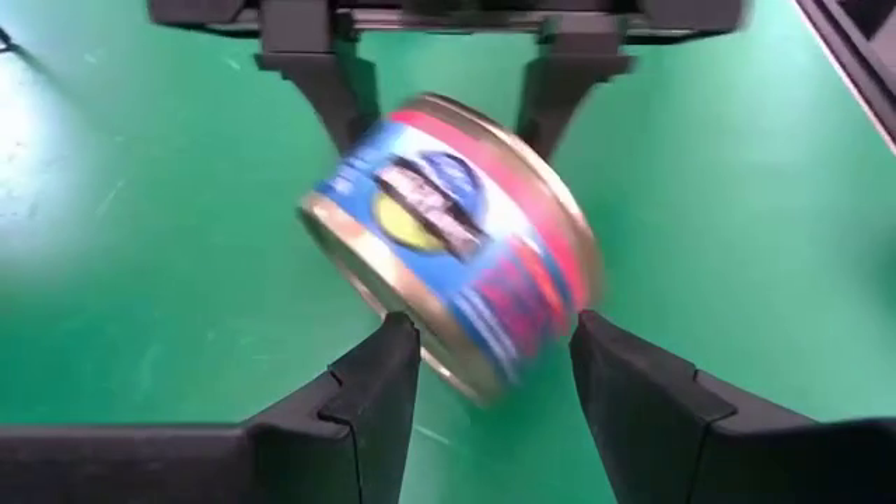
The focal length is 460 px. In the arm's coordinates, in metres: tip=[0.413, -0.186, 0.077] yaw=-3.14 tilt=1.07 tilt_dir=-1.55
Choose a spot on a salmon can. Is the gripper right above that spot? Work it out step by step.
Salmon can: pixel (443, 217)
Where the gripper would land: (494, 335)
Gap right in the image ≈ -0.012 m
Gap up in the image ≈ 0.017 m
Image right, in the arm's axes = (cos(yaw), sin(yaw)) = (cos(-3.14), sin(-3.14)) = (-1.000, -0.002)
Image up, in the arm's axes = (-sin(yaw), cos(yaw)) = (0.002, -1.000)
Move = gap right · image right + gap up · image up = -0.012 · (-1.000, -0.002) + 0.017 · (0.002, -1.000) = (0.012, -0.017) m
Goal = tip + move = (0.413, -0.186) + (0.012, -0.017) = (0.425, -0.203) m
Distance to move = √(0.012² + (-0.017)²) = 0.021 m
Lined up (within 0.02 m)? 0.021 ≥ 0.02, so no
